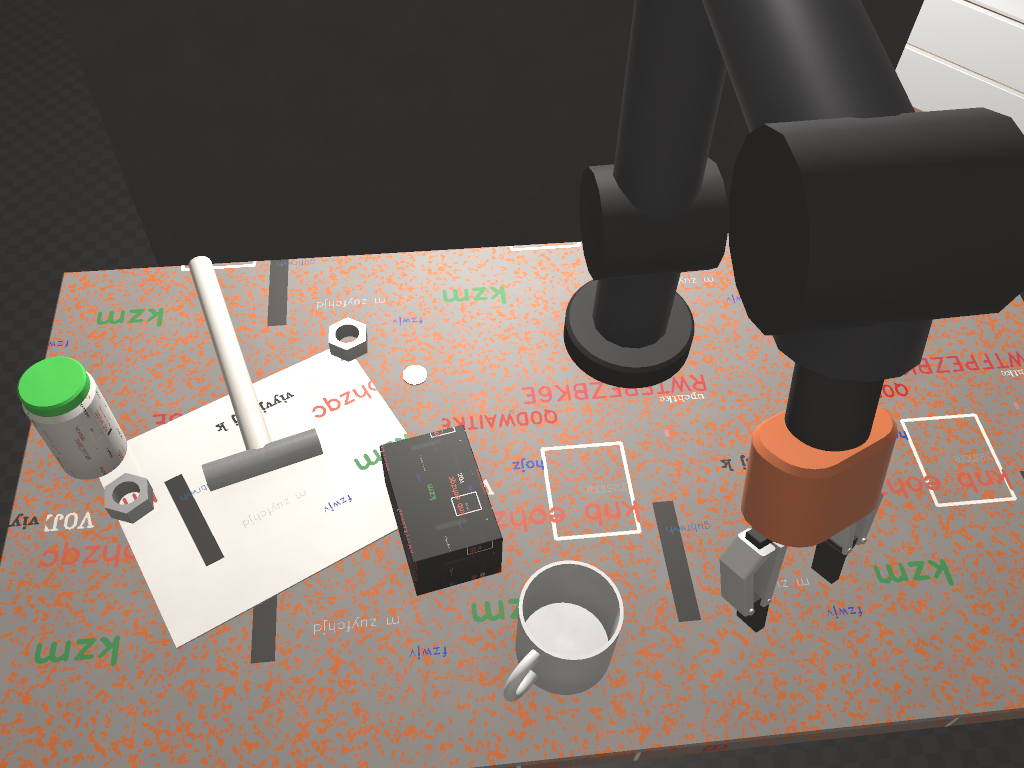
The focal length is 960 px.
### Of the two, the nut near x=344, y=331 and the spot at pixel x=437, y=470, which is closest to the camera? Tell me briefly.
The spot at pixel x=437, y=470 sits closer.

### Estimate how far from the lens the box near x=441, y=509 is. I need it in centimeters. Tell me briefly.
Roughly 83.2 cm.

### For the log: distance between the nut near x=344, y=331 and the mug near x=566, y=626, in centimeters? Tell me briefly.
About 39.4 cm.

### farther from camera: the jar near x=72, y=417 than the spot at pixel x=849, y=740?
nope

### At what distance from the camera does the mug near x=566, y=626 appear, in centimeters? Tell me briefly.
Around 84.3 cm.

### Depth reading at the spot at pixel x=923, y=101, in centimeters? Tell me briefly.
About 173.8 cm.

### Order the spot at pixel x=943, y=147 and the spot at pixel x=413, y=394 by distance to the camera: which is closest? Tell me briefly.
Looks like the spot at pixel x=943, y=147.

